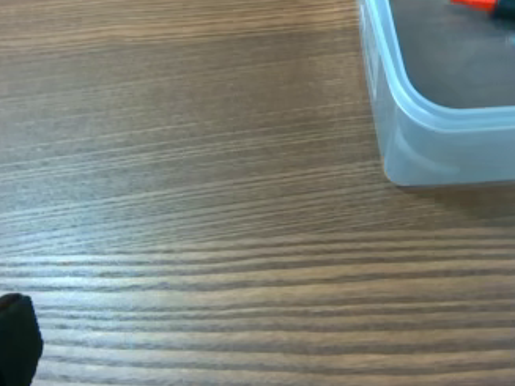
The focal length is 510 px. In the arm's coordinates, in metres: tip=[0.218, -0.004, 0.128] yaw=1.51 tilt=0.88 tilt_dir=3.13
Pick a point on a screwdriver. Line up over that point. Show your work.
Screwdriver: pixel (512, 3)
Going straight down, the gripper lands at: (300, 348)
Error right in the picture: about 0.114 m
Error up in the picture: about 0.170 m
Picture right, in the arm's axes = (cos(yaw), sin(yaw)) = (cos(1.51), sin(1.51)) = (0.061, 0.998)
Picture up, in the arm's axes = (-sin(yaw), cos(yaw)) = (-0.998, 0.061)
Move = error right * picture right + error up * picture up = 0.114 * (0.061, 0.998) + 0.170 * (-0.998, 0.061) = (-0.163, 0.124) m
Target = tip + move = (0.218, -0.004) + (-0.163, 0.124) = (0.055, 0.120) m
Distance to move = sqrt((-0.163)^2 + 0.124^2) = 0.205 m
Lined up already (within 0.02 m)? 0.205 >= 0.02, so no
